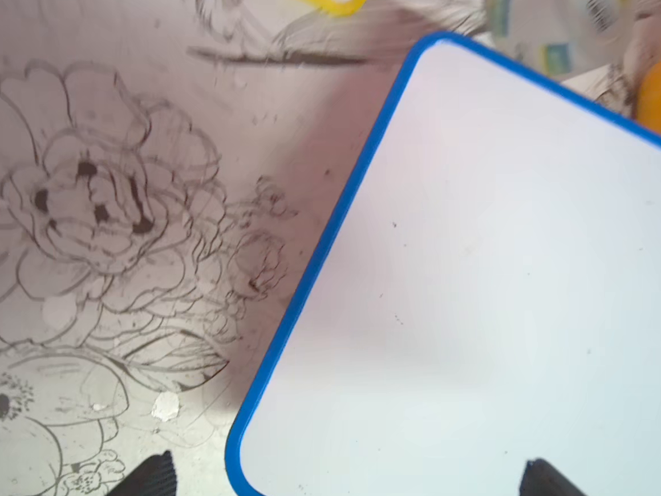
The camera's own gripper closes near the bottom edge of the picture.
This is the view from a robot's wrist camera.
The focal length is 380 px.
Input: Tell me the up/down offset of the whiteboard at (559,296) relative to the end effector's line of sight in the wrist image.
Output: up: 4mm
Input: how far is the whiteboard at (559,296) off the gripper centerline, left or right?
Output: right: 87mm
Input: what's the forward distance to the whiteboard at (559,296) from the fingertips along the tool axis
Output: 74mm
